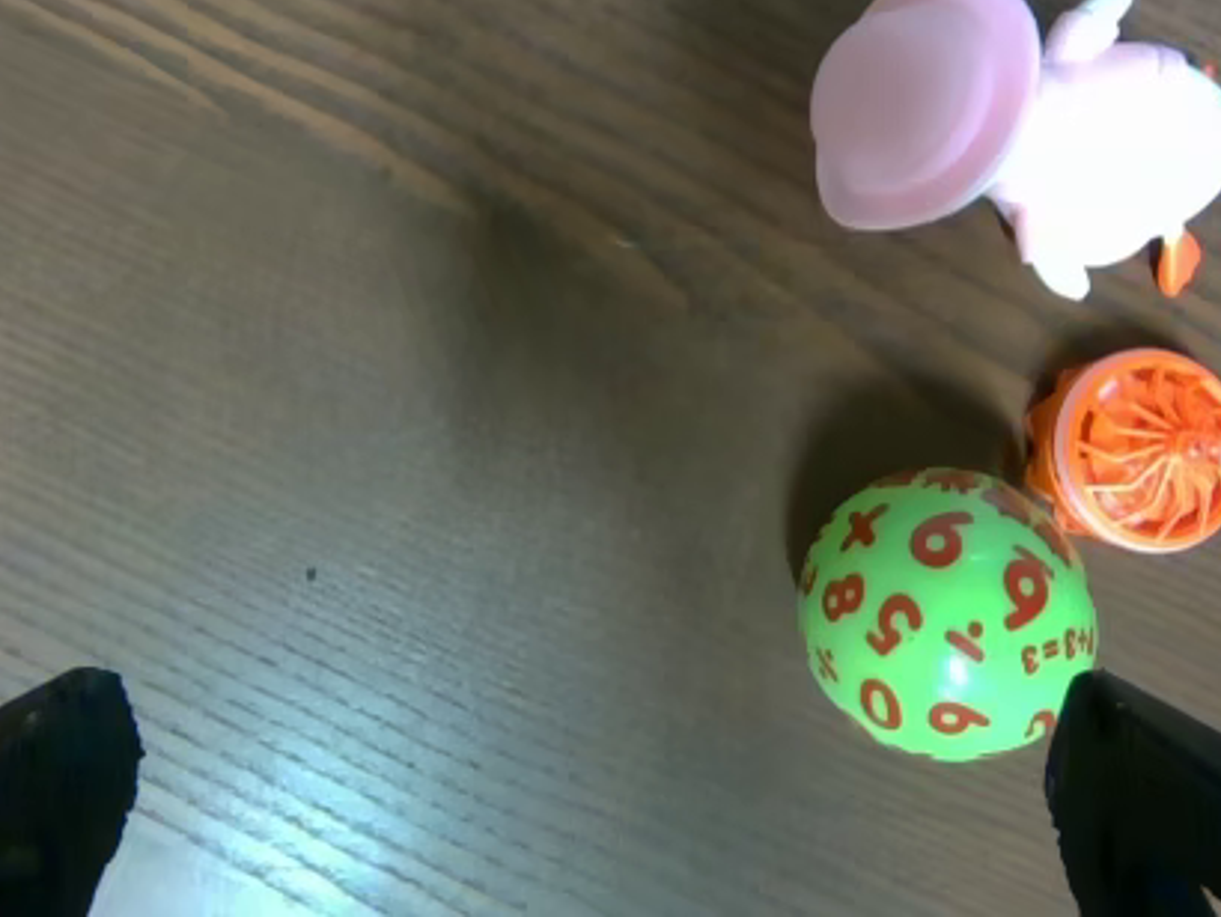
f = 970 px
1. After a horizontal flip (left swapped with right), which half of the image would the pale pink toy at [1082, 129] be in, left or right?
left
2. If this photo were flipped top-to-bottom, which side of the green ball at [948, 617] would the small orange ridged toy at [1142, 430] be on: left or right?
right
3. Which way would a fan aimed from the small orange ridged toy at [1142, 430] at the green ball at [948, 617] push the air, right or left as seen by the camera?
left
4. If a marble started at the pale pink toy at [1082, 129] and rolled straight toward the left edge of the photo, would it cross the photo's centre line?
yes
